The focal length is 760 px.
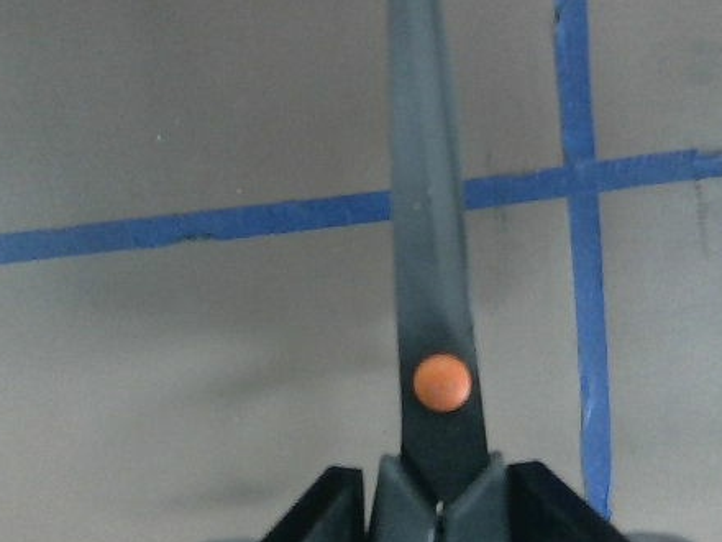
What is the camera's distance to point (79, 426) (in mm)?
268

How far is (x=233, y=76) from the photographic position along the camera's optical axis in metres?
0.25

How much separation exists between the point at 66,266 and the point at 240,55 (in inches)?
3.62

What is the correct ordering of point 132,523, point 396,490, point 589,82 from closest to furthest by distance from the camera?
point 396,490
point 589,82
point 132,523

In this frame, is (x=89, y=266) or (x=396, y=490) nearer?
(x=396, y=490)

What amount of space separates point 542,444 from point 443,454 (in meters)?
0.14

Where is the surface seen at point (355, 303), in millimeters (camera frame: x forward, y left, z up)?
(258, 2, -11)

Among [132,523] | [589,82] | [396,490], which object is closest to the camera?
[396,490]

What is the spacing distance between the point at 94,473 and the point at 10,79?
0.450ft

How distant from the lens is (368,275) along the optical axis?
0.26 m

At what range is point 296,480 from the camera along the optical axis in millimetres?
270

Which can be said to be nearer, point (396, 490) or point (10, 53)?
point (396, 490)

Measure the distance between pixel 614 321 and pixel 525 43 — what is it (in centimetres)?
9.7

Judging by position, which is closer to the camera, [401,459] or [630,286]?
[401,459]

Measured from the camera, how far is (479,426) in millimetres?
141

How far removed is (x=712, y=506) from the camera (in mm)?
269

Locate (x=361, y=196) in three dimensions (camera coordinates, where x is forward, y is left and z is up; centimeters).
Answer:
(25.3, 0.0, 2.5)

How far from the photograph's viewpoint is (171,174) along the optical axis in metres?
0.25

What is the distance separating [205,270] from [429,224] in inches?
5.20

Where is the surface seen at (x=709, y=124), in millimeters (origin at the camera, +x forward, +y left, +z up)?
(248, -113, 48)

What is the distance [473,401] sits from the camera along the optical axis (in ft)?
0.46

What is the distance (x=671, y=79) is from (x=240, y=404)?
180 mm

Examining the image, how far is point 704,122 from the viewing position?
0.25m
